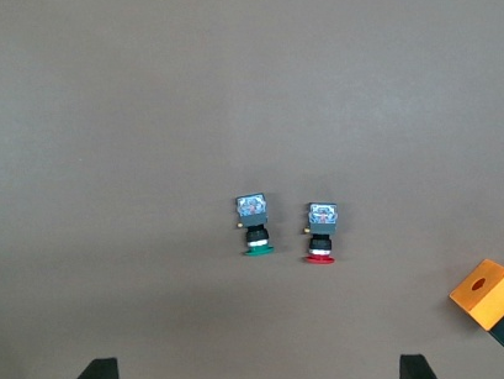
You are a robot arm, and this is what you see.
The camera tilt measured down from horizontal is 84°.
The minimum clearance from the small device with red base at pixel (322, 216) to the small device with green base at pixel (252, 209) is 4.4 centimeters.
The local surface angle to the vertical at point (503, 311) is 90°.
